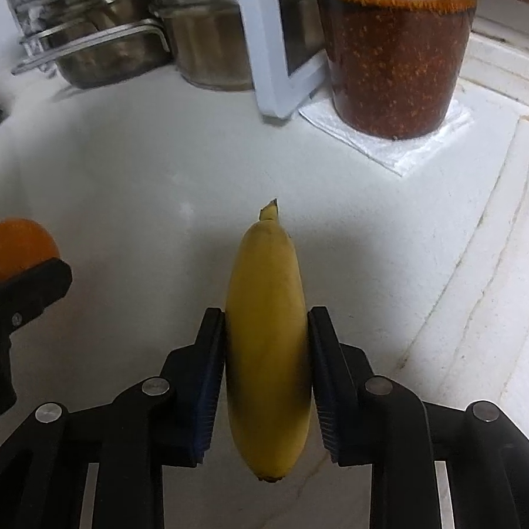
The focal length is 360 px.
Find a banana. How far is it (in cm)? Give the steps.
Position in the image: (267, 333)
Opposite edges: (226, 343), (307, 339)
Size in pixels = sqrt((307 - 226)**2 + (343 - 339)**2) = 81 px
Actual size ~ 2.4 cm
Depth = focal length * actual size / size in pixels = 360 * 2.4 / 81 = 10.7 cm
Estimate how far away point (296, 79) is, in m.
0.239
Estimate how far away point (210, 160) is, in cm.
24.4
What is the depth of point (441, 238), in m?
0.178
